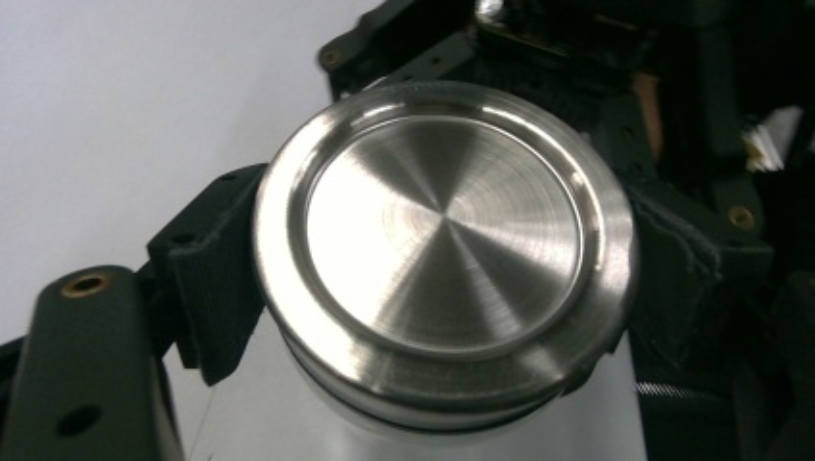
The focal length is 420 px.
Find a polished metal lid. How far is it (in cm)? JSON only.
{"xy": [444, 246], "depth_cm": 8.0}
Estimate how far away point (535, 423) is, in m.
0.194
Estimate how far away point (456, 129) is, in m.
0.092
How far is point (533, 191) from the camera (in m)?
0.086
